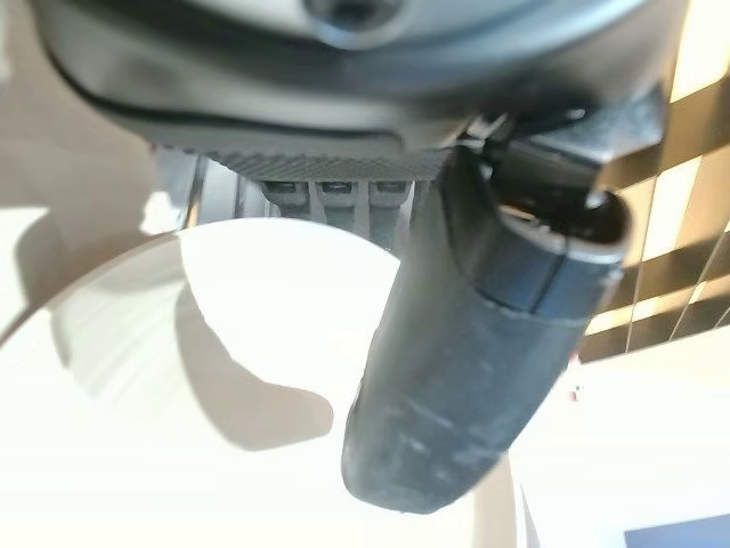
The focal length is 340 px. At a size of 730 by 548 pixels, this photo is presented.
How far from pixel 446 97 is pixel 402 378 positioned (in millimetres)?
48

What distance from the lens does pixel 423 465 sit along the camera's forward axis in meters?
0.076

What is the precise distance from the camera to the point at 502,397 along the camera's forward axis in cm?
6.0

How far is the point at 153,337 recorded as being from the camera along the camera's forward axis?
0.447ft

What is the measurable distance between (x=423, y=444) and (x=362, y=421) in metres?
0.018

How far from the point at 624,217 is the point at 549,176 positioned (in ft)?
0.044

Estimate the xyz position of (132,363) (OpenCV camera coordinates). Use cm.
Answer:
(-9.4, 2.9, 13.2)

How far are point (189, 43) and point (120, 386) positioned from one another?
0.132 metres

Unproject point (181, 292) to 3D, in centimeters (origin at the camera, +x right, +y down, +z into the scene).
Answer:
(-7.9, 0.2, 13.9)

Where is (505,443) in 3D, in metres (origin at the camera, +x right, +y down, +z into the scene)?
(0.025, 0.030, 0.068)

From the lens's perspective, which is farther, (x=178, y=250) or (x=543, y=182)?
(x=178, y=250)

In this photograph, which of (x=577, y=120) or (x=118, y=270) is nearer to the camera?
(x=577, y=120)

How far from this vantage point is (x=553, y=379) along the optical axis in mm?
60

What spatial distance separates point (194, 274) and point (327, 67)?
11.9cm

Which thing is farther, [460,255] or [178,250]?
[178,250]

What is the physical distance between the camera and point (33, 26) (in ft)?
0.368

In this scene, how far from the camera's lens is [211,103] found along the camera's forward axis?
4.9 cm

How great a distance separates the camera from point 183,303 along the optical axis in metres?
0.140

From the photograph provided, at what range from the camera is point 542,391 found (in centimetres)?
6.1

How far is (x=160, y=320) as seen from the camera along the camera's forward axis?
0.448 feet

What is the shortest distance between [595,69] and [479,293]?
0.109 feet
